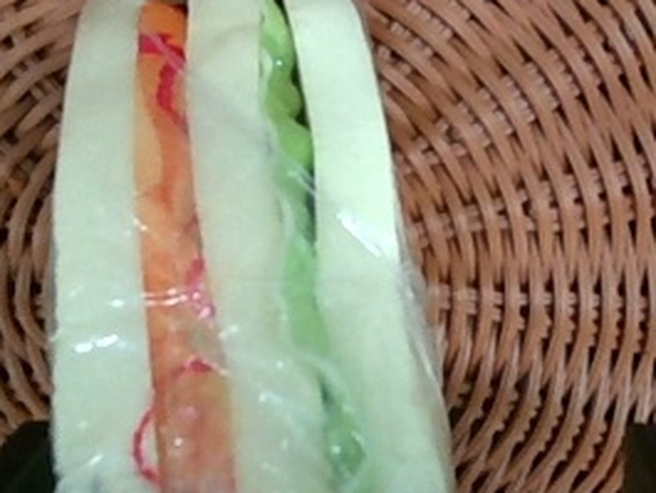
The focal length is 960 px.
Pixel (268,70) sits 15.2 cm from the camera.
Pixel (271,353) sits 12.9 cm from the camera.
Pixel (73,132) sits 14.9 cm from the camera.
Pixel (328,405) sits 12.9 cm from the camera.
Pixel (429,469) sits 12.9 cm from the camera.
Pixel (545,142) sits 18.5 cm from the camera.
